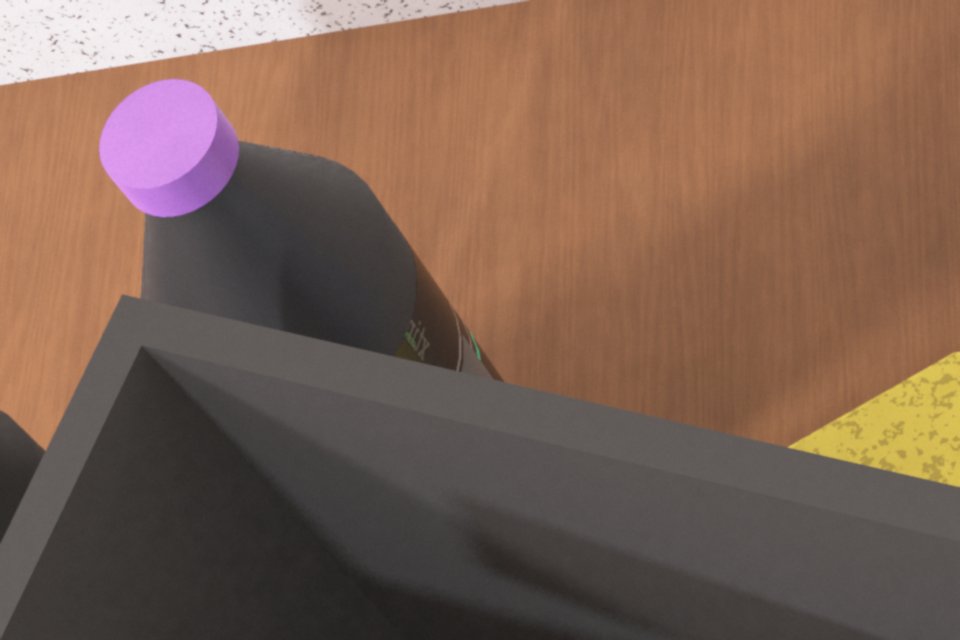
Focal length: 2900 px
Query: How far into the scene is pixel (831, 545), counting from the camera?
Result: Pixel (831, 545) lies at roughly 57.8 centimetres from the camera.
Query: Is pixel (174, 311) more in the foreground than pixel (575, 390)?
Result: yes
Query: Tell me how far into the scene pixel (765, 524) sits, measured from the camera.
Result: Pixel (765, 524) sits 58.2 centimetres from the camera.
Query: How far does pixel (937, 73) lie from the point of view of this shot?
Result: The scene depth at pixel (937, 73) is 86.9 centimetres.
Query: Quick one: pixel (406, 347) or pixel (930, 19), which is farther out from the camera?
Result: Comparing pixel (930, 19) with pixel (406, 347), the object at greater depth is pixel (930, 19).
